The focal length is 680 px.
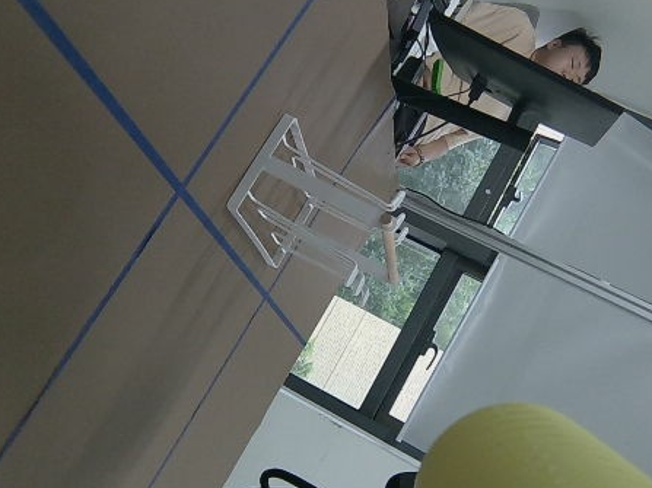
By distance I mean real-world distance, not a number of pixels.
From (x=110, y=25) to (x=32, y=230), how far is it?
153 mm

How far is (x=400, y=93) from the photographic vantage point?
4.150 feet

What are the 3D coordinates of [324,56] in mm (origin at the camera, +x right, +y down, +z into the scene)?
(-1, -222, 812)

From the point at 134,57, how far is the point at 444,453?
0.415 metres

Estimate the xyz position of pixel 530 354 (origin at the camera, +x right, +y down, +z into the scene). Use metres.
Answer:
(0.774, 0.421, 2.514)

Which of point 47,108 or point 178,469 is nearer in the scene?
point 47,108

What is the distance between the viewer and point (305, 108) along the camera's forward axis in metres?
0.835

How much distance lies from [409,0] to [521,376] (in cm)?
176.3

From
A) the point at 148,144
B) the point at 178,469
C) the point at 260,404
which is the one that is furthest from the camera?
the point at 260,404

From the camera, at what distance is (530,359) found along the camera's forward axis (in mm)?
2511

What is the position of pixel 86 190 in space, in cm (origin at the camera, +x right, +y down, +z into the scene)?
(-18.0, -4.1, 53.0)

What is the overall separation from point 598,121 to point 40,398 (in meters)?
0.874

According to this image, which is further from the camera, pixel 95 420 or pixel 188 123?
pixel 95 420

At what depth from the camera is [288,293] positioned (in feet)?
3.665

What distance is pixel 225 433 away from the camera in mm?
1164

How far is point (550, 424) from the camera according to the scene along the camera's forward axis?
17.9cm

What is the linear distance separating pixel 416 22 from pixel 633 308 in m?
0.708

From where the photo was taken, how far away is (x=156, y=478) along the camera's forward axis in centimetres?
96.3

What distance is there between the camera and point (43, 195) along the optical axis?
490 millimetres

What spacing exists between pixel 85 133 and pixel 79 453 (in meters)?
0.379

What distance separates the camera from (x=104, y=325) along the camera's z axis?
2.117 feet

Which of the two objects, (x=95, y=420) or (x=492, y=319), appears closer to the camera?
(x=95, y=420)

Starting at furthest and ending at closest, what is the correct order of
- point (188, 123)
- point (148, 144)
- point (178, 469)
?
point (178, 469)
point (188, 123)
point (148, 144)
